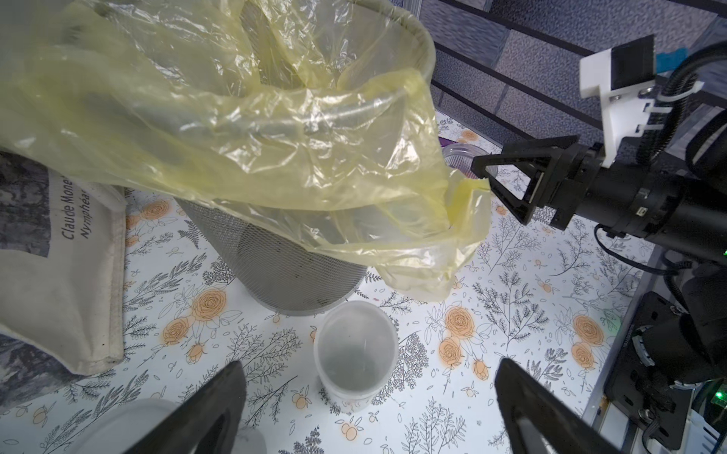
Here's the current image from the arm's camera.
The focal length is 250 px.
Q1. Looking at this photo, what's the depth of pixel (218, 401), in inches?
A1. 3.1 inches.

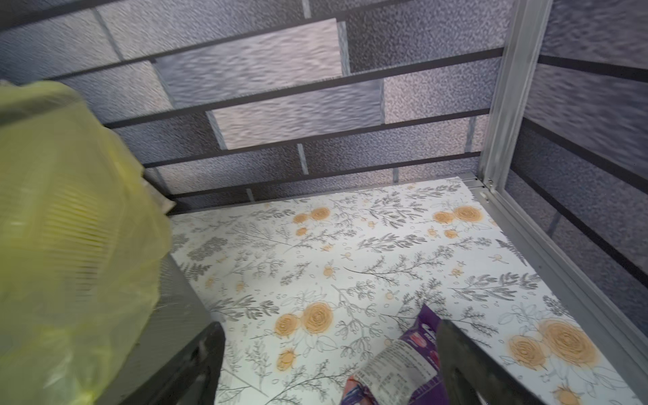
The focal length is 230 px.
Q2. Looking at this photo, what's the depth of the purple packet at (396, 361), in inches?
A2. 7.9 inches.

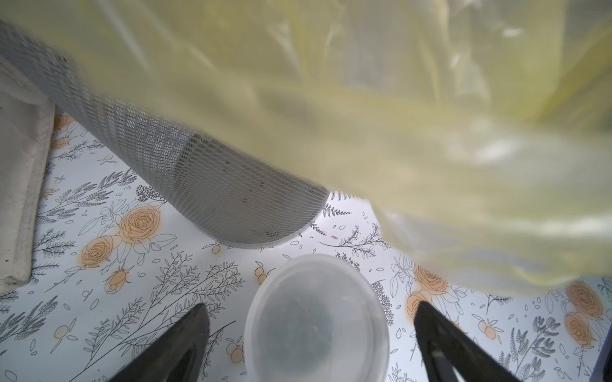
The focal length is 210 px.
Q3. Looking at this photo, what's the depth of the whitish lid at (316, 318), in inches?
A3. 4.0 inches.

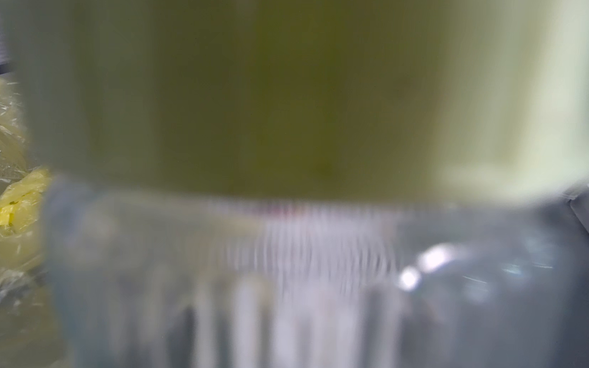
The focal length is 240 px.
Q4. Looking at this photo, what's the depth of pixel (401, 337), in inches?
A4. 3.7 inches.

